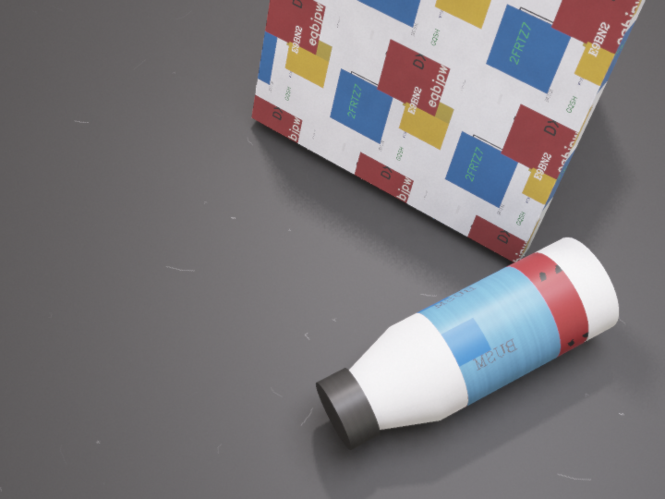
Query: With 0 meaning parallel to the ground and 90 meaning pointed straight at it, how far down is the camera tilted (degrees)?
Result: 62°.
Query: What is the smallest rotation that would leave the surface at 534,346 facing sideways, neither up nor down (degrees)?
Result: 38°.
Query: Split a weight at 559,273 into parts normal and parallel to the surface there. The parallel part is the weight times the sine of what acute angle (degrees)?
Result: 8°.
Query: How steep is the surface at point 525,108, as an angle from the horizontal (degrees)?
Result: 69°.
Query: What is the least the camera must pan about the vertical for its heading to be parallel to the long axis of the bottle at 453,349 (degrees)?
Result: 63°.
